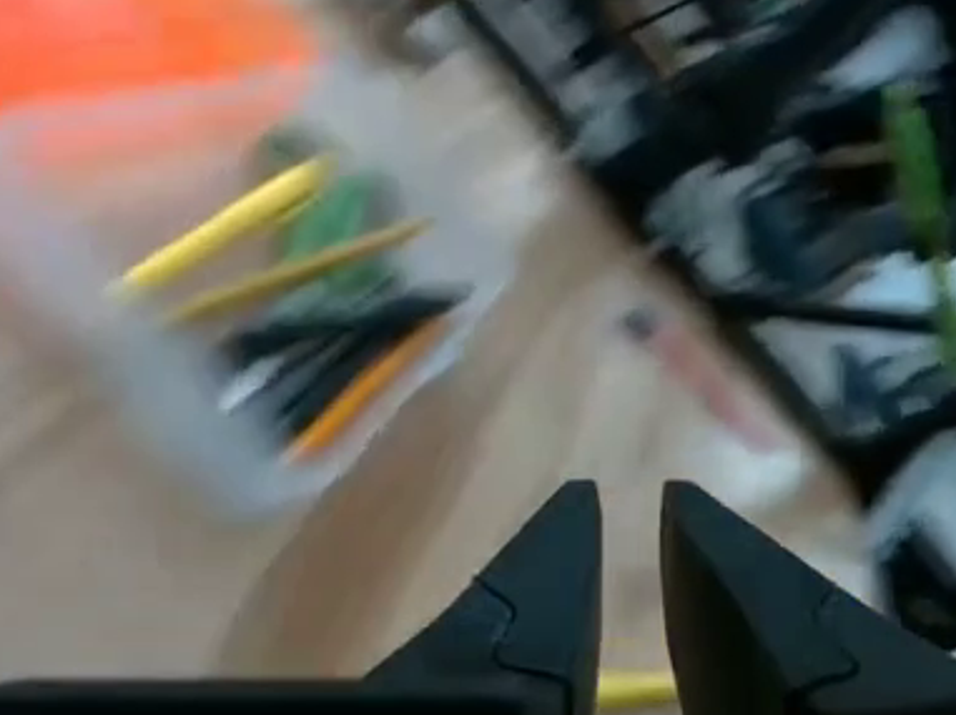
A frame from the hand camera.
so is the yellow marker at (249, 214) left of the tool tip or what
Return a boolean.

True

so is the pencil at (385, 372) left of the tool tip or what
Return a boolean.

True

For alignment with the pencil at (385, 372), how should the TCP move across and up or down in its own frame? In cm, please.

Left 8.0 centimetres and down 4.8 centimetres.

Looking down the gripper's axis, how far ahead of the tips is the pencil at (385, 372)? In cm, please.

20.0 centimetres.

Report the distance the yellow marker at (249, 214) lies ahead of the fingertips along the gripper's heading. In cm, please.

21.0 centimetres.

